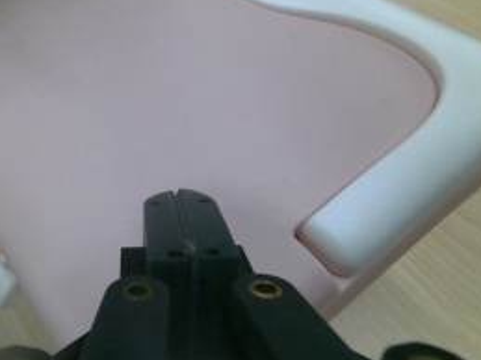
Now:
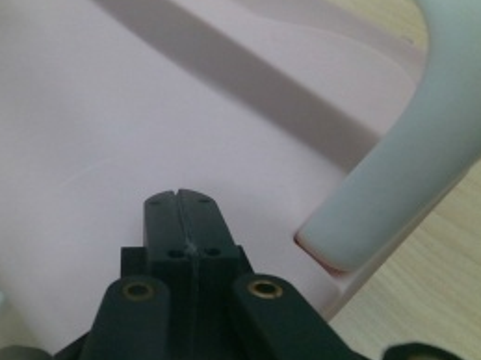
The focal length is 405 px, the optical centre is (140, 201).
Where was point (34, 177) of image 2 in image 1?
[48, 167]
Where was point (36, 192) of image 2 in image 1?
[49, 181]
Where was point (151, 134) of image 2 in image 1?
[162, 128]
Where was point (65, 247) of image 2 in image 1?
[74, 235]
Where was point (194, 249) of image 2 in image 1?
on the gripper
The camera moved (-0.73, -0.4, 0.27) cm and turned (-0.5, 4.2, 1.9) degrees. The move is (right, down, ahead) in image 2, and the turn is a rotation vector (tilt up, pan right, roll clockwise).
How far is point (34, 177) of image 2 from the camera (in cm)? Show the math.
Same point in image 1: (48, 167)
Lens distortion: small
Without the rotation = (48, 167) rotated by (0.5, -4.2, -1.9) degrees = (15, 166)
Disparity in x = 15 - 34 = -19 px
Pixels from centre = 15 - 140 = -125 px
Depth = (focal length * move right - pixels from centre * move ahead) / disparity = (405 * (-0.73) - (-125) * 0.27) / (-19) = (-295.65 - (-33.75)) / (-19) = -261.9 / (-19) = 13.8 cm
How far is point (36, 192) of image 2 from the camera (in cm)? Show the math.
Same point in image 1: (49, 181)
Lens distortion: small
Without the rotation = (49, 181) rotated by (0.5, -4.2, -1.9) degrees = (16, 181)
Disparity in x = 16 - 36 = -20 px
Pixels from centre = 16 - 140 = -124 px
Depth = (focal length * move right - pixels from centre * move ahead) / disparity = (405 * (-0.73) - (-124) * 0.27) / (-20) = (-295.65 - (-33.48)) / (-20) = -262.17 / (-20) = 13.1 cm
